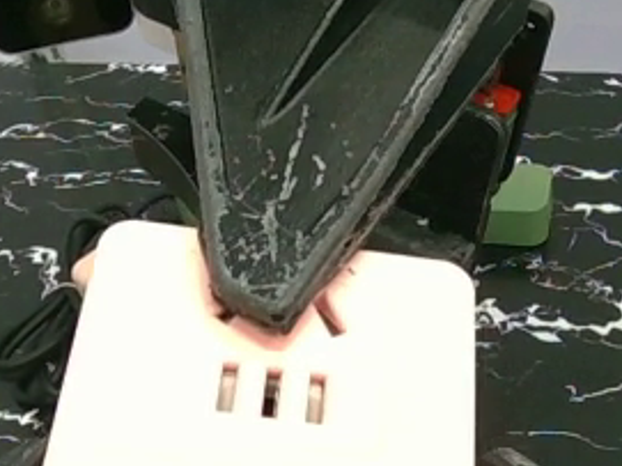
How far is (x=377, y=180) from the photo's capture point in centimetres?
13.6

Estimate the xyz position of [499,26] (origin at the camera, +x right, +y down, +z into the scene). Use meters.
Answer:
(0.031, -0.033, 0.154)

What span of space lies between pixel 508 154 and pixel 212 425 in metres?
0.117

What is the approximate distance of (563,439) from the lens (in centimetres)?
45.2

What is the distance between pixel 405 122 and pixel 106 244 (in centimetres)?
4.8

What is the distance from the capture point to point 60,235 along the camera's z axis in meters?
0.657

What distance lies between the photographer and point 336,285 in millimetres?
134

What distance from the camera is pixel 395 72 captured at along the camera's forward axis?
0.496ft

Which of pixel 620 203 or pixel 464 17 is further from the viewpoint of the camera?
pixel 620 203

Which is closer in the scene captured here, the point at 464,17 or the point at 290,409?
the point at 290,409

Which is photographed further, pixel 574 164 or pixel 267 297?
pixel 574 164

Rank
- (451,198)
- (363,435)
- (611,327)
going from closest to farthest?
(363,435)
(451,198)
(611,327)

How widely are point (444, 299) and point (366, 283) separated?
0.012 m

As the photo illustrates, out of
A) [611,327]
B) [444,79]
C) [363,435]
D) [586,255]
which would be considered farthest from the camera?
[586,255]

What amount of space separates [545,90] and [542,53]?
516mm

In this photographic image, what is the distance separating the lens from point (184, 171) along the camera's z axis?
0.236 metres

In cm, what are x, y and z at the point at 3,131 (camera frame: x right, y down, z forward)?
(-26.6, -8.6, 78.3)

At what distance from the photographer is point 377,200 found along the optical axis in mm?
138

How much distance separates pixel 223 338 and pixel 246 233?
0.016 m

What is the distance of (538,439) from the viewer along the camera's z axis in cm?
45.5

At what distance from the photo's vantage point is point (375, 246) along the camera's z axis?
21.7 centimetres

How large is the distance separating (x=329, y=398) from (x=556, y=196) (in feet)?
1.645

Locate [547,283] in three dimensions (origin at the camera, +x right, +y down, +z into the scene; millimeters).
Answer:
(140, 31, 538)
